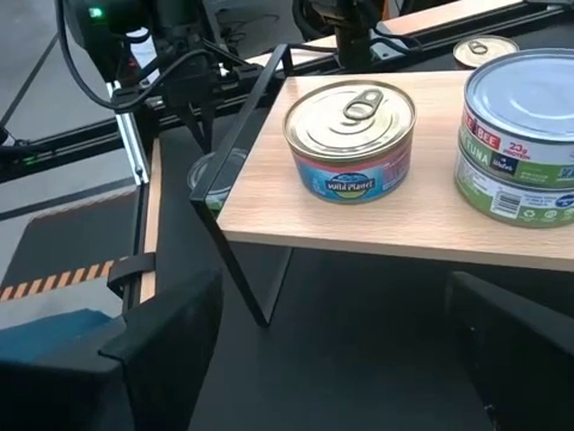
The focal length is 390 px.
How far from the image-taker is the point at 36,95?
117.70 inches

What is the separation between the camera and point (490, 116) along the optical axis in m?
0.189

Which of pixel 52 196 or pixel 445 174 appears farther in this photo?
pixel 52 196

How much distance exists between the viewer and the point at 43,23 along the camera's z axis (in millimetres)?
4145

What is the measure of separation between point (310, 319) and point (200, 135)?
0.909ft

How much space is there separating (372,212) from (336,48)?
0.527m

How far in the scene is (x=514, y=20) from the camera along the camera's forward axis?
2.054 ft

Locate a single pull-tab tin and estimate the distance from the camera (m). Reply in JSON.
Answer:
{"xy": [349, 137], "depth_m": 0.241}

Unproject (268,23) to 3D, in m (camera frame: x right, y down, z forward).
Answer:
(-0.141, -1.492, 3.009)

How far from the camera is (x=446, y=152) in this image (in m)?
0.268

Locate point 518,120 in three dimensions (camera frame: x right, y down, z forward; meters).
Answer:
(0.113, -0.047, 0.184)

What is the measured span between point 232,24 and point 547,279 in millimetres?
3264

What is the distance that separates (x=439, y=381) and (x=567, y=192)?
0.189 meters

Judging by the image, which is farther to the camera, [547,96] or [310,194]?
[310,194]

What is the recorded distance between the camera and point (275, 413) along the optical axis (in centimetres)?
32.0

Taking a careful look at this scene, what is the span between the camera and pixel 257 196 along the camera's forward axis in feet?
0.920

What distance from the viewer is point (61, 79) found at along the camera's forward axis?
3.085m

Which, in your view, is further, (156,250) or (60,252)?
(60,252)
